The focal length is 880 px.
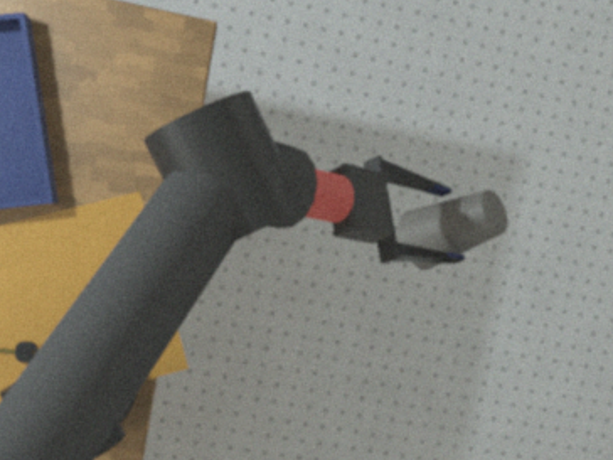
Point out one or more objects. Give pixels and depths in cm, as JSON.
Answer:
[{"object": "cup", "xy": [455, 224], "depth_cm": 91.5}]

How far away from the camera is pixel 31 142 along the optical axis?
1.060 meters

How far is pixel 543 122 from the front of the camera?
182.6 centimetres

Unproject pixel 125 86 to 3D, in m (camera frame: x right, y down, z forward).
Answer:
(-0.213, -0.168, 1.070)

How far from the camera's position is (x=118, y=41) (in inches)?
42.02

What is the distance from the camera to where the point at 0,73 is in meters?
1.055

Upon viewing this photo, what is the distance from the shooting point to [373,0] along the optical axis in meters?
1.789

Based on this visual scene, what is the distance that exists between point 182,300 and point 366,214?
0.238 metres

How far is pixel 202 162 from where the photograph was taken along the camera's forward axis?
0.662m

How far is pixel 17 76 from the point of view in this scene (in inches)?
41.61

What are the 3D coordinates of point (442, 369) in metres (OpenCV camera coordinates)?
(0.286, 0.295, 1.827)

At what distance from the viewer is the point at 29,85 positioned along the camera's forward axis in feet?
3.374
